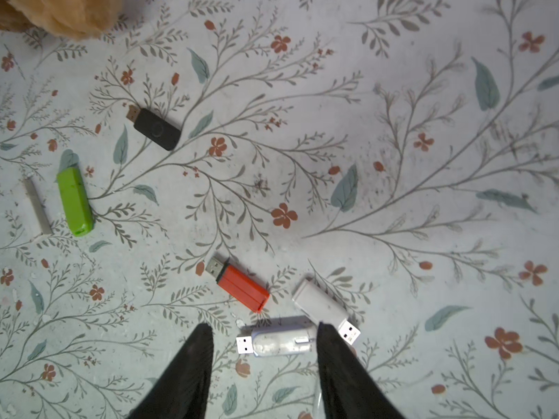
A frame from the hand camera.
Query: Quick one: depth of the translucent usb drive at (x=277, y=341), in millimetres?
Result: 171 millimetres.
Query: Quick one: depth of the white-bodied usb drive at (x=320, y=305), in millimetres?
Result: 169 millimetres.
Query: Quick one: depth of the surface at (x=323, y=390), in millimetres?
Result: 89 millimetres.
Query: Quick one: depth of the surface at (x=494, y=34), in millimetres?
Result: 165 millimetres.
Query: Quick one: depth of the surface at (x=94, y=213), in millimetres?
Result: 203 millimetres.
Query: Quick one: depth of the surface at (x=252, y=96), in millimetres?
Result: 185 millimetres.
